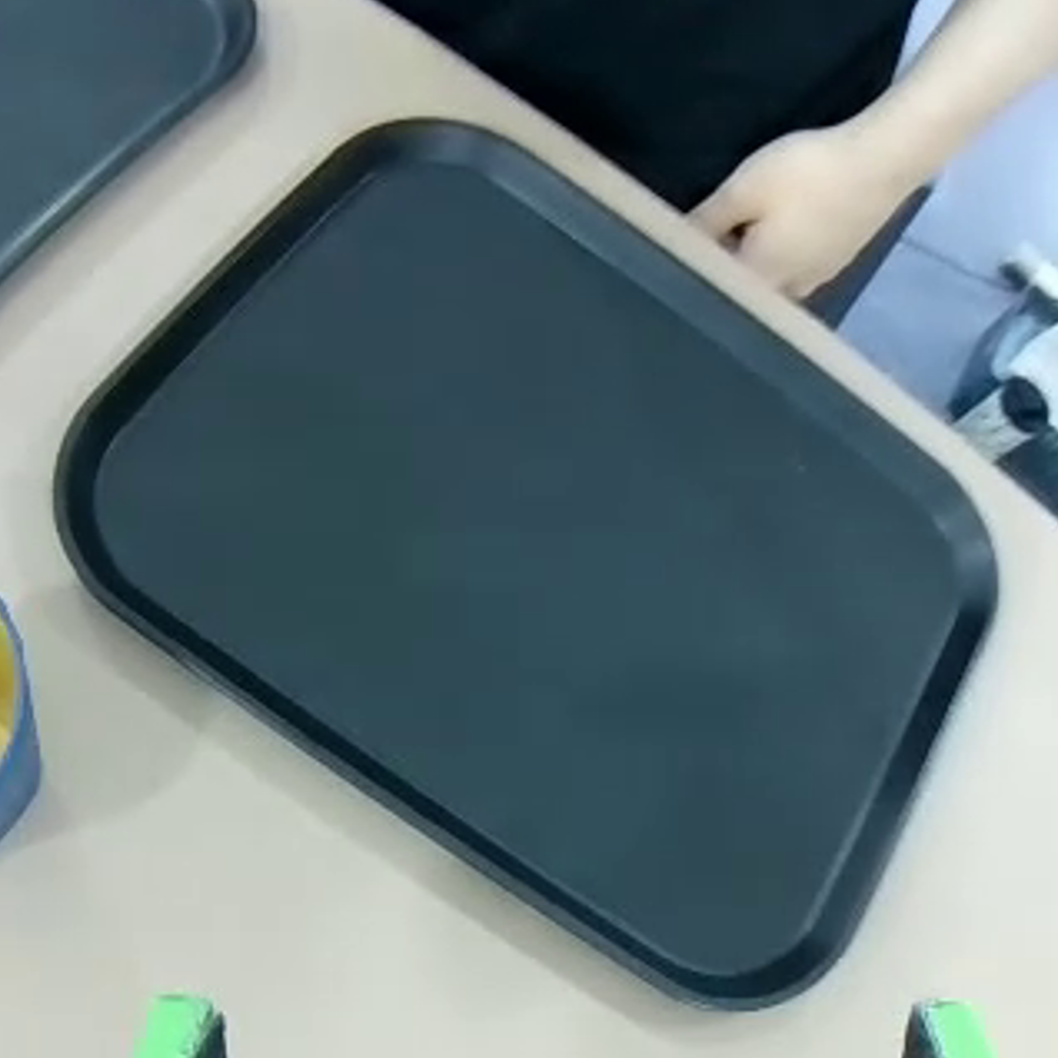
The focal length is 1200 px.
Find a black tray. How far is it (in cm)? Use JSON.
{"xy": [457, 480], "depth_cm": 44.9}
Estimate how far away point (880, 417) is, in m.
0.506
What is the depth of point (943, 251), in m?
1.770
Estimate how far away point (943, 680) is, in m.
0.495
